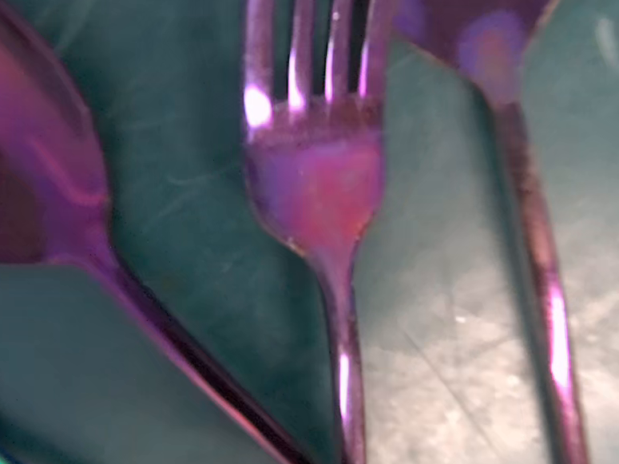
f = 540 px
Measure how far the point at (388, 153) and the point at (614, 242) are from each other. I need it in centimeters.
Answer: 4.6
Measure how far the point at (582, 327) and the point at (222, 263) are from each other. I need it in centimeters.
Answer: 6.9
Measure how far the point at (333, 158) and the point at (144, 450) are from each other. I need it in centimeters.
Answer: 6.5
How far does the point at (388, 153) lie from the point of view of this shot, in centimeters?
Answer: 8.8
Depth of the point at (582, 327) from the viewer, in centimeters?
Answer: 10.1
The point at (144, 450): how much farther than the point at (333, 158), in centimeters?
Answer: 2.7
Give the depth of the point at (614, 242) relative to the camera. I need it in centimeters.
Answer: 9.5
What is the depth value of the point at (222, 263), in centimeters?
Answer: 9.5
